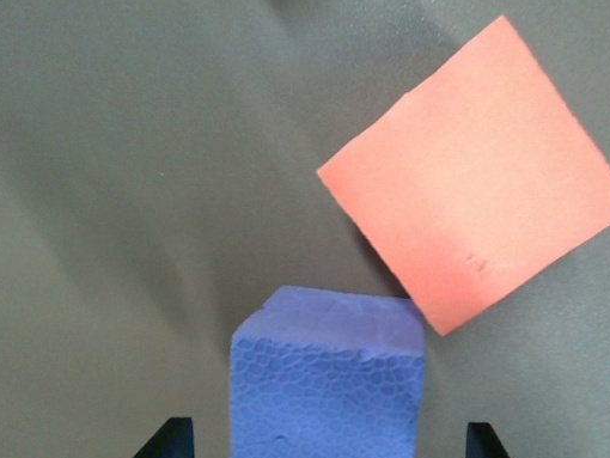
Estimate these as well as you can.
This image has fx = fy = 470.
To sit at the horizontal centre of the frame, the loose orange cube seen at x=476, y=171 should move left.
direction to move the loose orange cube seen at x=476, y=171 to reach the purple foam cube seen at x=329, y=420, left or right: left
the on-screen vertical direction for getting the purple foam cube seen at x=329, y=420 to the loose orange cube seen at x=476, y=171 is up
